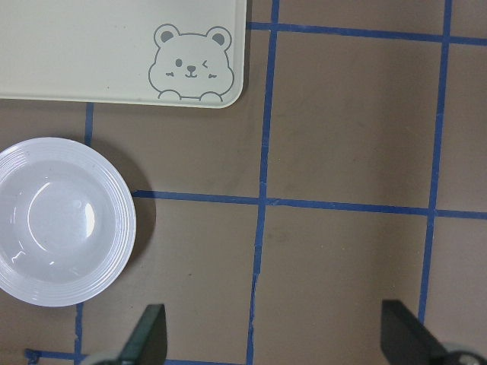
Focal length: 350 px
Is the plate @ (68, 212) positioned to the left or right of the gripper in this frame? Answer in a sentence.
With the gripper as reference, the plate @ (68, 212) sits to the left.
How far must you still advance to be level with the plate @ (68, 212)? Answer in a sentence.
Along the gripper's pointing direction, the plate @ (68, 212) lies ahead of the fingertips by 0.326 metres.
